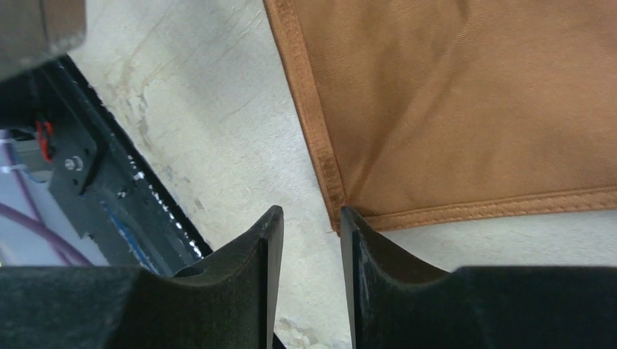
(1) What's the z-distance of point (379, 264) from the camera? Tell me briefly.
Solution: The depth is 7.9 centimetres.
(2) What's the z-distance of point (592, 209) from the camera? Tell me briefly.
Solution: The depth is 11.9 centimetres.
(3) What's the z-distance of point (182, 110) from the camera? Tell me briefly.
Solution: The depth is 21.2 centimetres.
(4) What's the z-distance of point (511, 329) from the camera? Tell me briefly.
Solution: The depth is 3.0 centimetres.
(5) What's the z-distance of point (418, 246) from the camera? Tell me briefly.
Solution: The depth is 15.6 centimetres.
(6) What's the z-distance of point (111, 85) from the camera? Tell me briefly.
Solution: The depth is 24.3 centimetres.
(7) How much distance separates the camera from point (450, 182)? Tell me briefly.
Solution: Maybe 14.1 centimetres.
